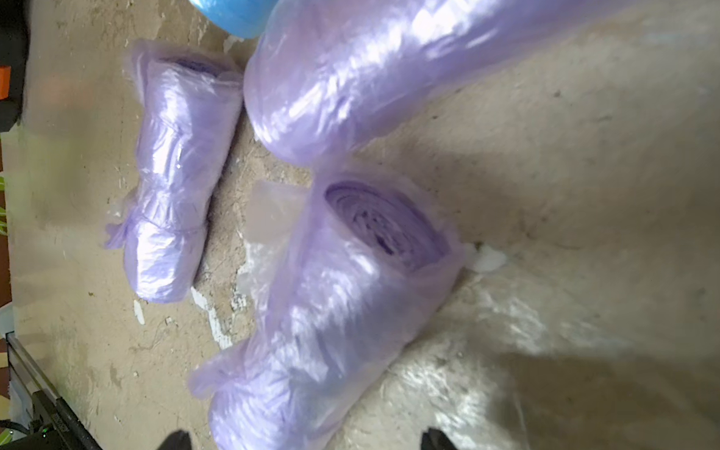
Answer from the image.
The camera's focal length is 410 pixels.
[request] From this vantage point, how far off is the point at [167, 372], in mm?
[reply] 227 millimeters from the camera.
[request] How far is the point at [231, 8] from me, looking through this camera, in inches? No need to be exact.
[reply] Around 5 inches.
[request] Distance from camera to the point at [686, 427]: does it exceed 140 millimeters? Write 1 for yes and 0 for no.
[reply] 0
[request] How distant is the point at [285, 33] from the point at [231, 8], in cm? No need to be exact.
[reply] I'd say 4 centimeters.
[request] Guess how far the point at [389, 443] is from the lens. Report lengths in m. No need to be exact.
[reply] 0.13 meters.
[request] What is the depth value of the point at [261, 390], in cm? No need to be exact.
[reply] The camera is 12 centimeters from the point at [261, 390].
